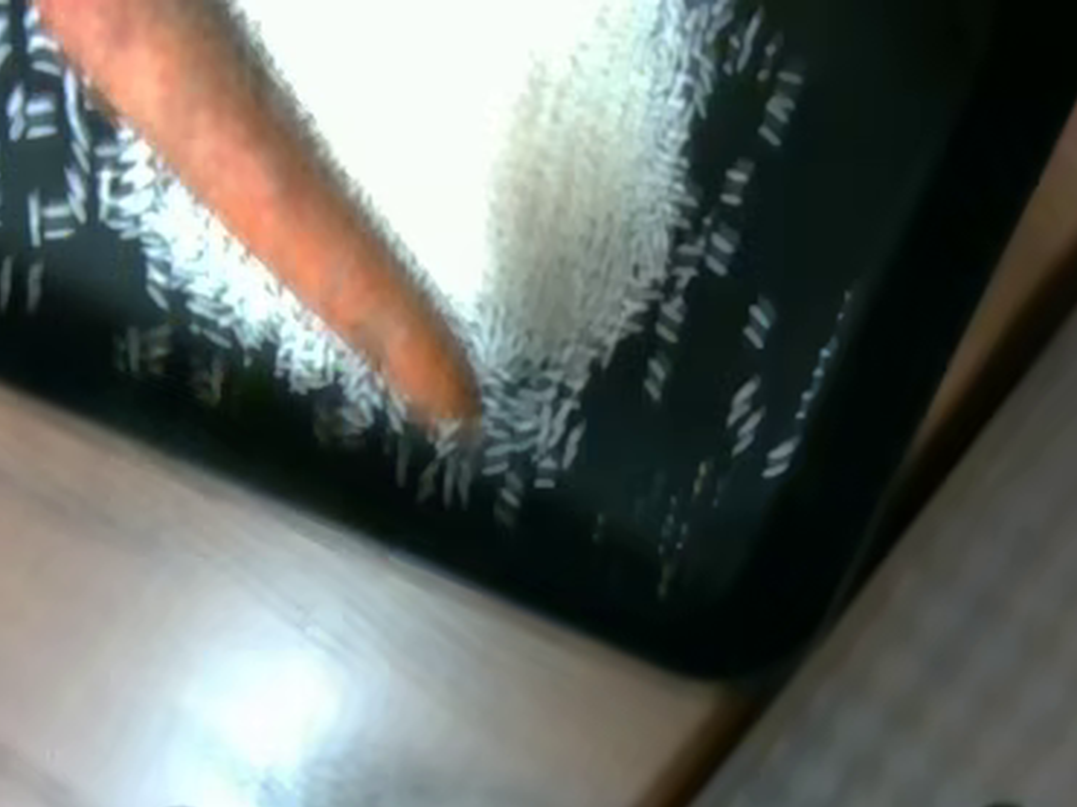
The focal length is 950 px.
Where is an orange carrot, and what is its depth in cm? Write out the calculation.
Pixel: (274, 201)
Opposite edges: (236, 237), (324, 153)
Apparent size = √((324 − 236)² + (237 − 153)²) = 122 px
True size ≈ 2.7 cm
Distance from the camera = focal length × true size ÷ apparent size = 950 × 2.7 ÷ 122 = 21.0 cm
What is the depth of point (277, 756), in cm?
23.5
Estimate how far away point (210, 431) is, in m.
0.221
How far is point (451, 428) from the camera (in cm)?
22.5
